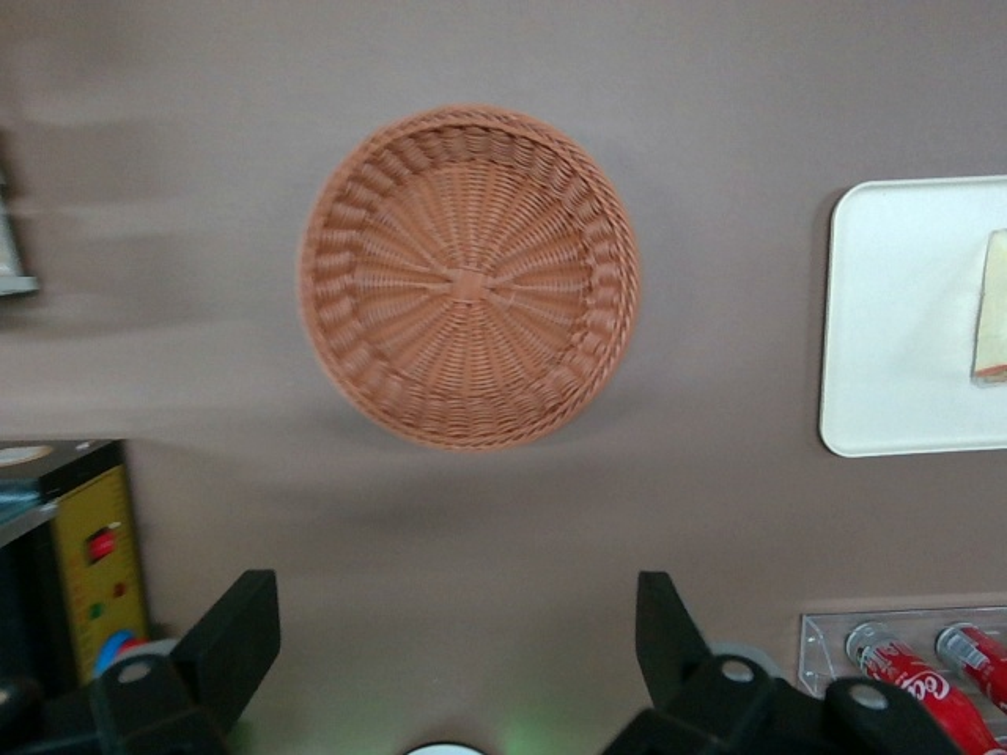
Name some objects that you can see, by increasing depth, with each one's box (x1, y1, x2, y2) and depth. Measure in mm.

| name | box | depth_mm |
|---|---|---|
| black and yellow machine | [0, 440, 149, 697] | 526 |
| round wicker basket | [299, 105, 639, 450] | 563 |
| white rectangular tray | [820, 176, 1007, 456] | 578 |
| red soda can | [847, 621, 1007, 755] | 635 |
| clear plastic tray | [798, 607, 1007, 741] | 660 |

